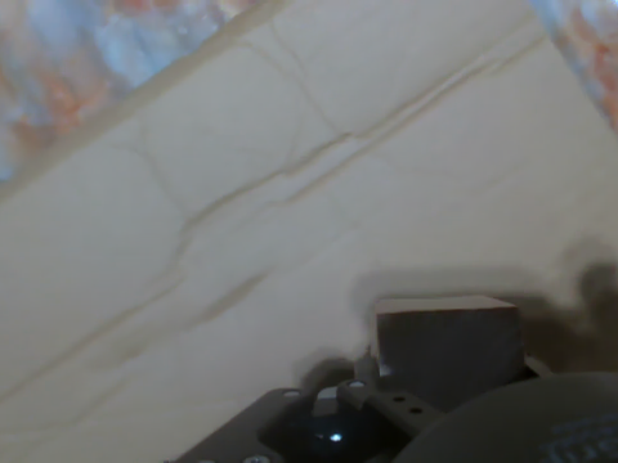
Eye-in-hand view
* **the surface at column 547, row 331 depth from viewpoint:** 0.314 metres.
* **the surface at column 595, row 121 z-depth:** 0.312 metres.
* **depth reading for the surface at column 316, row 238:** 0.317 metres.
* **the surface at column 223, row 169 to the surface at column 93, row 266 dist:** 0.086 metres.
* **spatial distance the surface at column 316, row 238 to the surface at column 273, row 71:** 0.093 metres.
* **viewer distance to the surface at column 573, row 349:** 0.313 metres.
